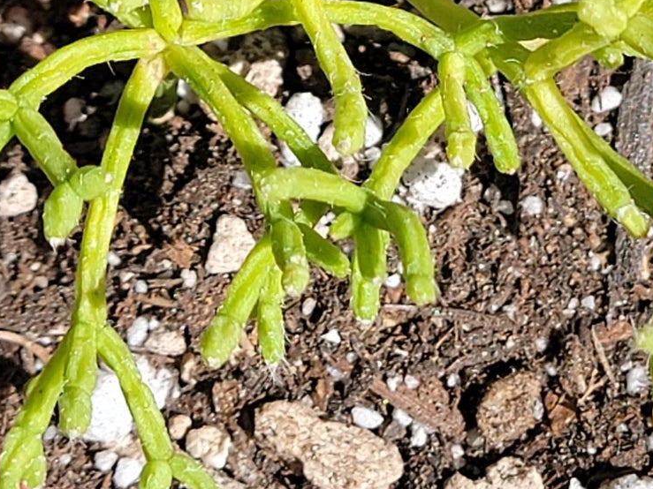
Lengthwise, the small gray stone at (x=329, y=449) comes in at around 12 mm.
